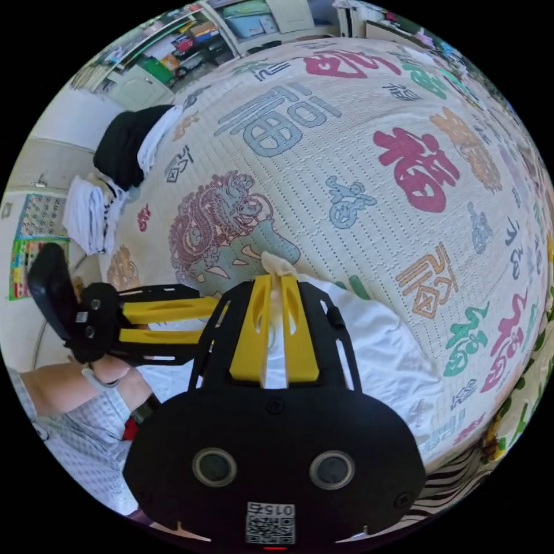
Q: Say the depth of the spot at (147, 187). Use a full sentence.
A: Along the camera's viewing axis, the spot at (147, 187) is 280 mm out.
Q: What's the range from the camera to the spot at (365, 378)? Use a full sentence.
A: Along the camera's viewing axis, the spot at (365, 378) is 192 mm out.
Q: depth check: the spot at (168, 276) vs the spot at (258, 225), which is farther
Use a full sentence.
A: Of the two, the spot at (168, 276) and the spot at (258, 225), the farther is the spot at (168, 276).
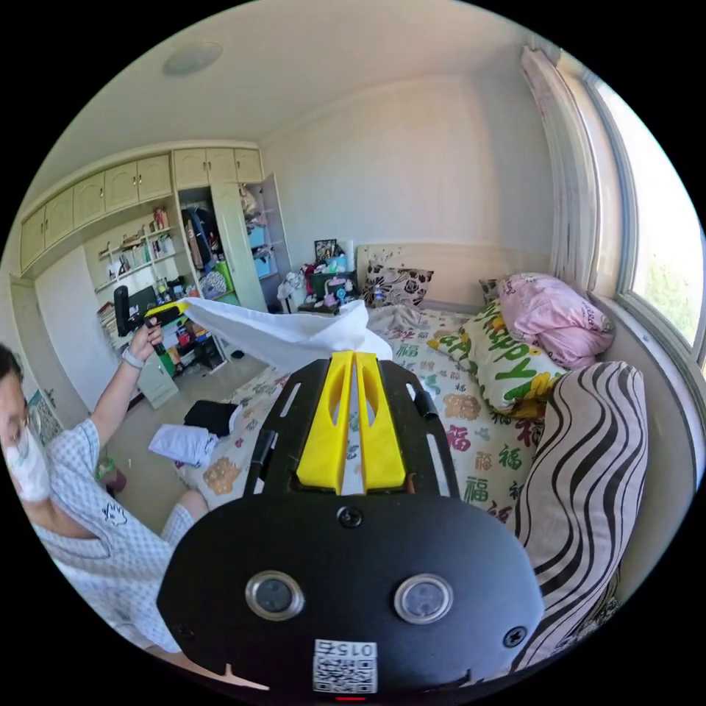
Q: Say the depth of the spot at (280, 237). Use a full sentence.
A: Along the camera's viewing axis, the spot at (280, 237) is 3089 mm out.
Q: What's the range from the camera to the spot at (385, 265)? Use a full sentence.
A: Along the camera's viewing axis, the spot at (385, 265) is 2417 mm out.
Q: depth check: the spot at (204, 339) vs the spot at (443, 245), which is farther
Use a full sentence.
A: Of the two, the spot at (204, 339) and the spot at (443, 245), the farther is the spot at (204, 339).
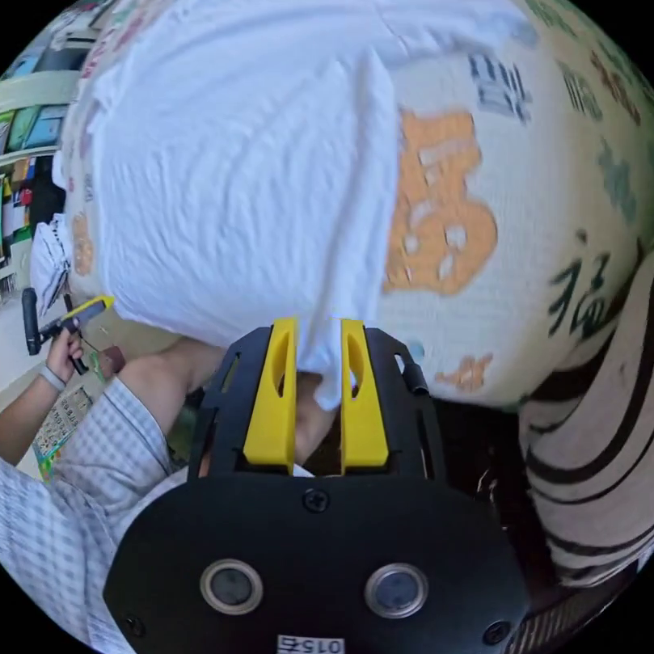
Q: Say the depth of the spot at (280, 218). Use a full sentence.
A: Along the camera's viewing axis, the spot at (280, 218) is 235 mm out.
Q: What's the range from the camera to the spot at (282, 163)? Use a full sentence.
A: Along the camera's viewing axis, the spot at (282, 163) is 208 mm out.
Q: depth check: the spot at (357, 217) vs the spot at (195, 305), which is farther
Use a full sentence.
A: Of the two, the spot at (357, 217) and the spot at (195, 305), the farther is the spot at (195, 305).
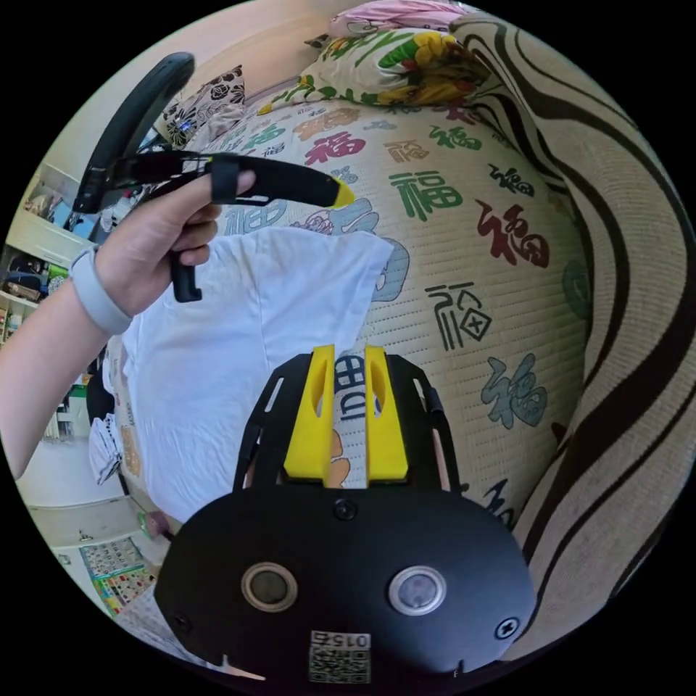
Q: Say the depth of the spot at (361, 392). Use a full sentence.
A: Along the camera's viewing axis, the spot at (361, 392) is 254 mm out.
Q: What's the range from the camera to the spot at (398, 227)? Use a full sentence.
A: Along the camera's viewing axis, the spot at (398, 227) is 274 mm out.
